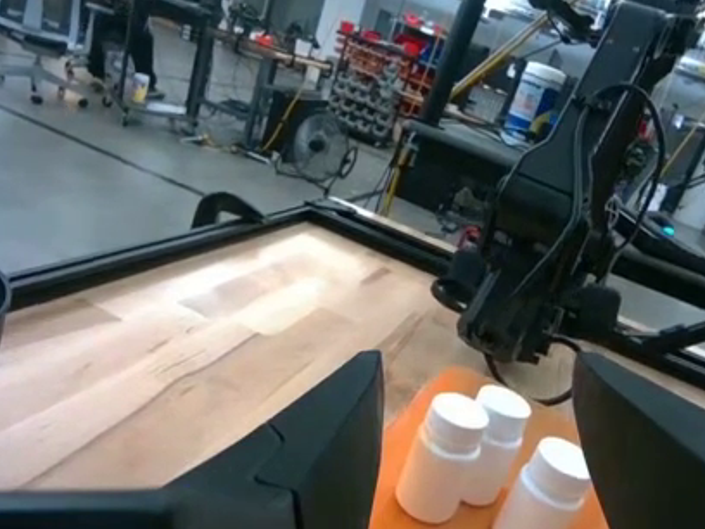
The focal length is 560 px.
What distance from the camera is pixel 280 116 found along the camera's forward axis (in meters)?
4.09

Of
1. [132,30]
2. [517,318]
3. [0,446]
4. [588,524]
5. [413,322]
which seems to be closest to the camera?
[0,446]

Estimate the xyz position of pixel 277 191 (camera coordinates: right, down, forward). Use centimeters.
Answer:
(-47.2, -47.6, 376.6)

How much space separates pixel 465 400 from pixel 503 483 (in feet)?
0.23

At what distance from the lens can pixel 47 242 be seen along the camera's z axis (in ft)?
7.49

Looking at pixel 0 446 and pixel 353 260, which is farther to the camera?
pixel 353 260

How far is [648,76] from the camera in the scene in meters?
0.48

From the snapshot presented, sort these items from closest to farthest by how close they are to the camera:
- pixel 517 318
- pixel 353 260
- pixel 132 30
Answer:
1. pixel 517 318
2. pixel 353 260
3. pixel 132 30

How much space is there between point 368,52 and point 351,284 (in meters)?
3.79

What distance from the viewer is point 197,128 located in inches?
171.12

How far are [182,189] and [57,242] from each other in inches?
41.77

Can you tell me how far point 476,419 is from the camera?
318 mm

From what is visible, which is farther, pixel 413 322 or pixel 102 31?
pixel 102 31

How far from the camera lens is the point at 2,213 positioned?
242.2 cm

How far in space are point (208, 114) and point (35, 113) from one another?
117.7 centimetres

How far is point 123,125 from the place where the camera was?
4.22 meters

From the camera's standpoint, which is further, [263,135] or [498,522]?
[263,135]

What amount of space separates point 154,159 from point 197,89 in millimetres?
813

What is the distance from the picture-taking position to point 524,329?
469 millimetres

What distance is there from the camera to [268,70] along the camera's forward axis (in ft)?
13.63

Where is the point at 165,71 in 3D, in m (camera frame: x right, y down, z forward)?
(-1.444, -1.508, 4.650)

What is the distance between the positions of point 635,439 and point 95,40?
486.8 cm

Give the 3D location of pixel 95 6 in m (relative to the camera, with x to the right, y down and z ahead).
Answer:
(-1.747, -1.782, 4.162)
